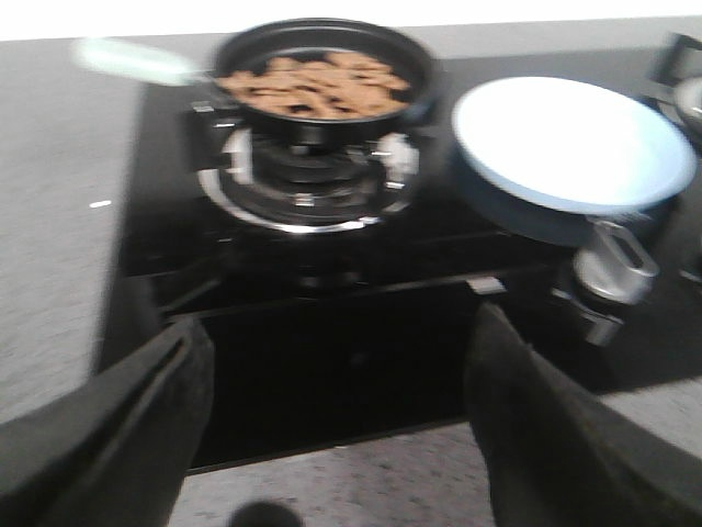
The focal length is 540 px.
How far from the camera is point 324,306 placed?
1.094ft

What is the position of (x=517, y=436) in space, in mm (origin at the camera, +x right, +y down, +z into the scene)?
(29, 34, 94)

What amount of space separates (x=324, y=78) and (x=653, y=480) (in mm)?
374

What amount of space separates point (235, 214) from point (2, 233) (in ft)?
0.524

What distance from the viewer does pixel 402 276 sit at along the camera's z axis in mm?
355

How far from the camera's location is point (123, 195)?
409mm

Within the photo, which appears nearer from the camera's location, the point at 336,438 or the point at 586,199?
the point at 336,438

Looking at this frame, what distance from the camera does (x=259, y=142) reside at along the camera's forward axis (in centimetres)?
39.7

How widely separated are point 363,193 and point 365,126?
69 millimetres

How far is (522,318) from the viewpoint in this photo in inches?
13.10

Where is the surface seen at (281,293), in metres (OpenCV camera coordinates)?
(-0.045, 0.034, 0.340)

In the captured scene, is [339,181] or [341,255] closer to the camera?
[341,255]

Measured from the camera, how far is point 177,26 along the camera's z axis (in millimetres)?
619

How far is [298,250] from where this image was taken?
0.368 meters

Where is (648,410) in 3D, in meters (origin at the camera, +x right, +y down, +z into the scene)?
(0.161, 0.093, 0.295)

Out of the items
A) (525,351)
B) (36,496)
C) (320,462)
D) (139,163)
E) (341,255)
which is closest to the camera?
(36,496)

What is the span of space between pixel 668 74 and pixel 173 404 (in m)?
0.602

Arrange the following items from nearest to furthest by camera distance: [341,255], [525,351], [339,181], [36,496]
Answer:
1. [36,496]
2. [525,351]
3. [341,255]
4. [339,181]

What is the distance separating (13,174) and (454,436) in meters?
0.382

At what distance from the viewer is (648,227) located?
15.72 inches

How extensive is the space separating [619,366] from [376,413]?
14.4 centimetres

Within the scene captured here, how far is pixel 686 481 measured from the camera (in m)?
0.064

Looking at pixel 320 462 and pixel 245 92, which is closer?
pixel 320 462
